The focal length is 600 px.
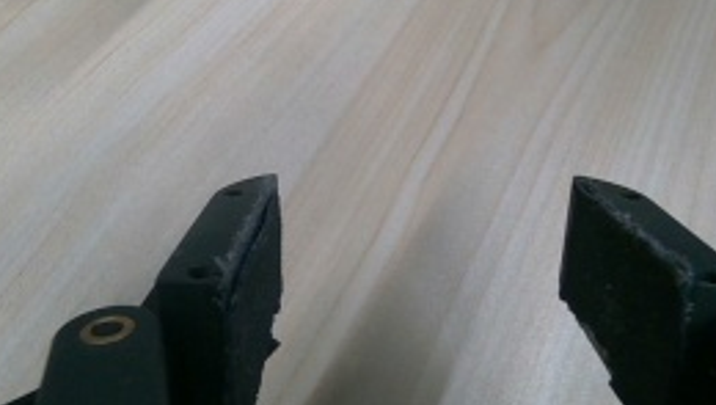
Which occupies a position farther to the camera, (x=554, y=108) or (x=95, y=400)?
(x=554, y=108)

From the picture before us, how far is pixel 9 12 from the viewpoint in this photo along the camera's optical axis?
0.152 meters

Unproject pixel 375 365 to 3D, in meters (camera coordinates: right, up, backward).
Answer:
(0.004, -0.035, -0.131)

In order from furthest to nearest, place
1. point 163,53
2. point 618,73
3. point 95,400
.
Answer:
point 618,73 → point 163,53 → point 95,400

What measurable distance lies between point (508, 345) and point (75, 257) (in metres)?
0.098

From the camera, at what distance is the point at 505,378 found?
0.134m

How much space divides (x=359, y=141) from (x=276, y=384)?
0.202 feet

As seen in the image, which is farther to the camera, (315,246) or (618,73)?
(618,73)

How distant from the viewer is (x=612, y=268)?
0.083m

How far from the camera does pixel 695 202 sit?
16.0 cm

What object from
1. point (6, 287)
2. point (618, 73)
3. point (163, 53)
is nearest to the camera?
point (6, 287)

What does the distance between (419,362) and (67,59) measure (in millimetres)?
113

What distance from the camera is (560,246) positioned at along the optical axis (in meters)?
0.148

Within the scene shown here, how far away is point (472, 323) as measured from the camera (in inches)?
5.41

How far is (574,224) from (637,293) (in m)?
0.019

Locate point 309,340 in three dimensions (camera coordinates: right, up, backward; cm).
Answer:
(-1.0, -3.0, -13.1)

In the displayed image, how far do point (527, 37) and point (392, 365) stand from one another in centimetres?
10.3

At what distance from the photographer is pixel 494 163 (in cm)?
15.5

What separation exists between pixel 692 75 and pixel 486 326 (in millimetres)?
107

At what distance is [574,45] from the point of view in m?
0.175

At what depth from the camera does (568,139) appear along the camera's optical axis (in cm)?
16.2

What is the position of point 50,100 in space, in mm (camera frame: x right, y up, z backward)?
(-74, 25, -144)
